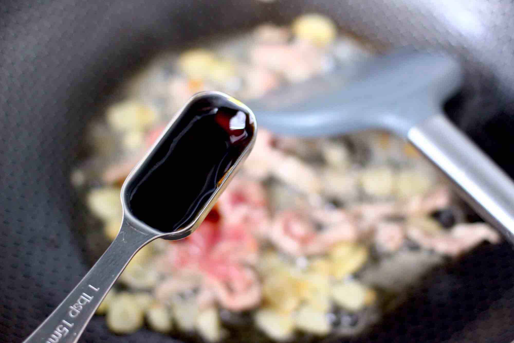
Input: How long is the dark soy sauce in reality? Answer in a sentence.
Output: At full length, the dark soy sauce measures close to 4.7 centimetres.
Input: Please check if the dark soy sauce's width goes beyond 3.6 centimetres. Yes or no?
Output: No
Input: The length of the diced garlic at (x=130, y=115) is what? Answer in a sentence.
Output: At its longest, the diced garlic at (x=130, y=115) measures roughly 2.3 centimetres.
Input: Is the diced garlic at (x=130, y=115)'s width under 3 centimetres? Yes or no?
Output: Yes
